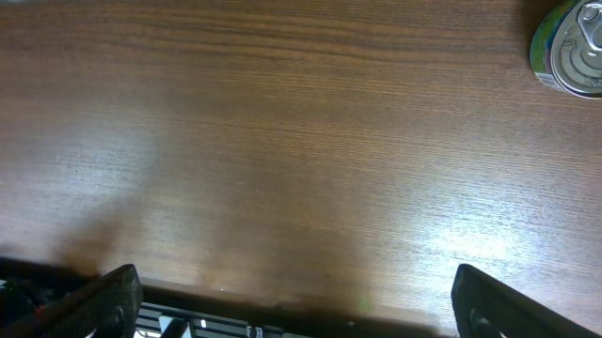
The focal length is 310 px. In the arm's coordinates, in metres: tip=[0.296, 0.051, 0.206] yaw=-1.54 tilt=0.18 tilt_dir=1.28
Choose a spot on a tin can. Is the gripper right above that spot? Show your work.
Tin can: at (565, 56)
Spot straight below the gripper: (338, 124)
Offset right in the image: about 0.159 m
Offset up in the image: about 0.063 m
Image right, in the arm's axes = (cos(yaw), sin(yaw)) = (cos(-1.54), sin(-1.54)) = (0.031, -1.000)
Image up, in the arm's axes = (-sin(yaw), cos(yaw)) = (1.000, 0.031)
Move = offset right * image right + offset up * image up = 0.159 * (0.031, -1.000) + 0.063 * (1.000, 0.031) = (0.068, -0.157) m
Goal = tip + move = (0.296, 0.051) + (0.068, -0.157) = (0.364, -0.106) m
Length of the move = sqrt(0.068^2 + (-0.157)^2) = 0.171 m
Lined up (within 0.02 m)? 0.171 >= 0.02, so no
